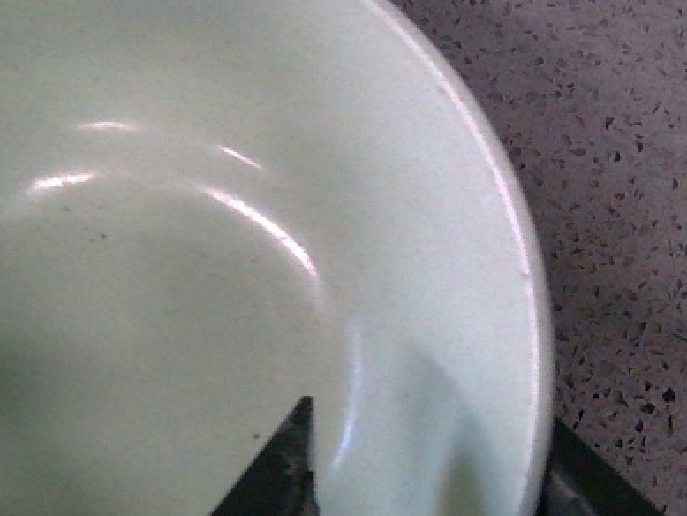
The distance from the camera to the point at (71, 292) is 13.8 cm.
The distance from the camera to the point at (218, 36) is 11.6 cm.
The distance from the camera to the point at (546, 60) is 16.1 cm.
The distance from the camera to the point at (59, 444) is 13.3 cm.
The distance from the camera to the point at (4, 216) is 13.6 cm.
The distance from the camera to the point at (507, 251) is 9.1 cm.
